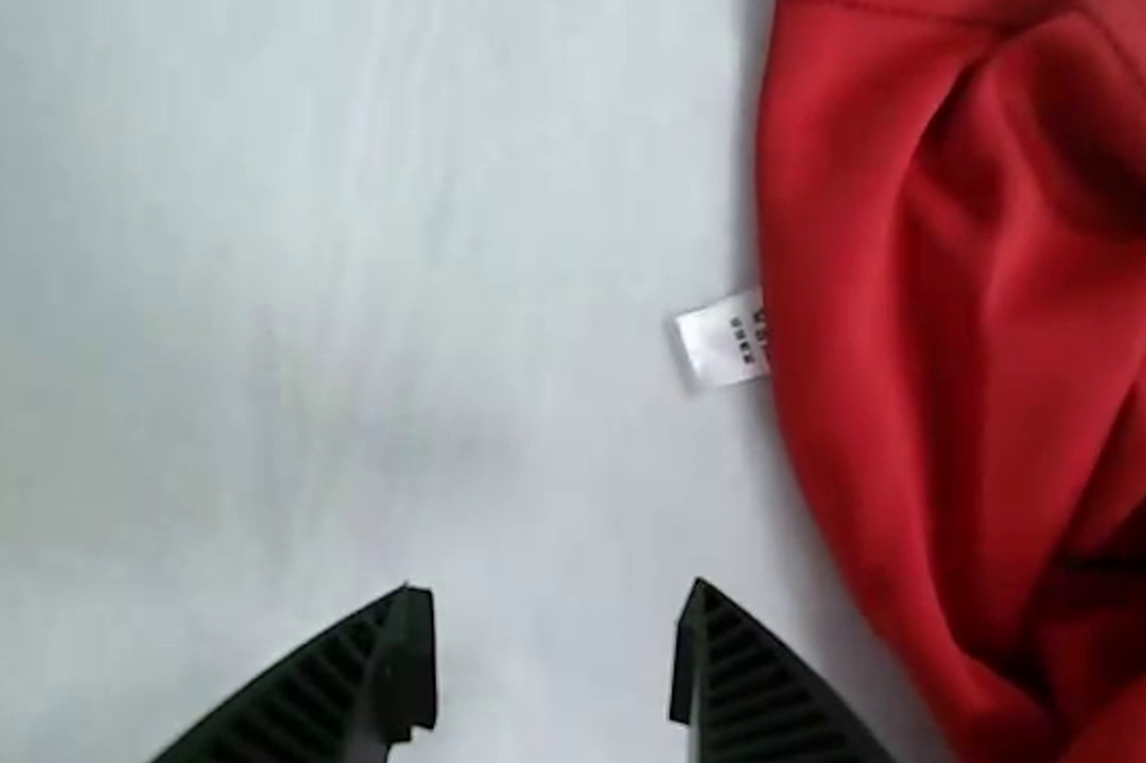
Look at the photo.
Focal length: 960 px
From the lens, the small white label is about 7 inches away.
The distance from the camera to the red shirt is 7 inches.
